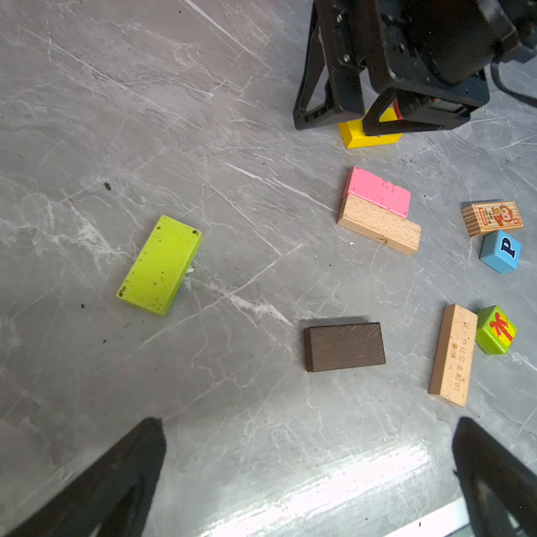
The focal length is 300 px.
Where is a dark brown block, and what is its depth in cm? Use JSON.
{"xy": [347, 345], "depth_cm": 22.6}
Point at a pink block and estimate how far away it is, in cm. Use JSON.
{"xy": [365, 185], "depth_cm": 27.4}
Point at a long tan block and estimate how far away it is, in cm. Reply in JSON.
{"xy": [362, 217], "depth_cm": 26.4}
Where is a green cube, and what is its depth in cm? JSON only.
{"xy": [496, 330], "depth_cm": 26.3}
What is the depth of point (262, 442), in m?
0.204
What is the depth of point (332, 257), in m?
0.260
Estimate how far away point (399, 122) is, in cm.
24.9
